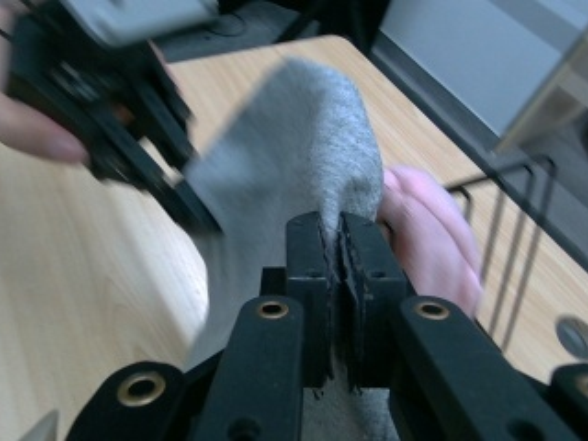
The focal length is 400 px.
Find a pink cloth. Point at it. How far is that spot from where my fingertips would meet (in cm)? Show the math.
Where the fingertips would meet: at (326, 243), depth ≈ 11.2 cm
Pink cloth: at (432, 237), depth ≈ 21.8 cm
Ahead = object depth - fingertip depth = 21.8 - 11.2 = 10.6 cm
Right of the fingertips ≈ 6.6 cm
Down from the fingertips ≈ 0.3 cm
Straight-line distance = √(ahead² + right² + down²) = √(10.6² + 6.6² + 0.3²) = 12.5 cm
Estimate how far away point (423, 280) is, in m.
0.221
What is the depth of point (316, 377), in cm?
7.8
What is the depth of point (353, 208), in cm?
12.1
